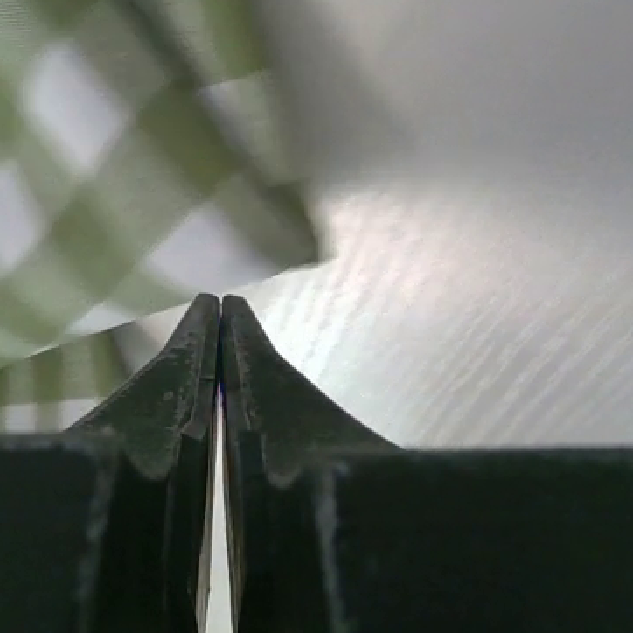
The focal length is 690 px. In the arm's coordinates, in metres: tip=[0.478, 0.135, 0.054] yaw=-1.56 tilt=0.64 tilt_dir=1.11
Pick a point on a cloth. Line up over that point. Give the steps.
Cloth: pixel (77, 132)
Going straight down, the gripper lands at: (245, 276)
Offset right in the picture ≈ -0.045 m
Offset up in the picture ≈ 0.025 m
Picture right, in the arm's axes = (cos(yaw), sin(yaw)) = (cos(-1.56), sin(-1.56)) = (0.011, -1.000)
Picture up, in the arm's axes = (-sin(yaw), cos(yaw)) = (1.000, 0.011)
Move = offset right × picture right + offset up × picture up = -0.045 × (0.011, -1.000) + 0.025 × (1.000, 0.011) = (0.025, 0.045) m
Goal = tip + move = (0.478, 0.135) + (0.025, 0.045) = (0.503, 0.180) m
Distance to move = √(0.025² + 0.045²) = 0.051 m
Lined up already (within 0.02 m)? 0.051 ≥ 0.02, so no
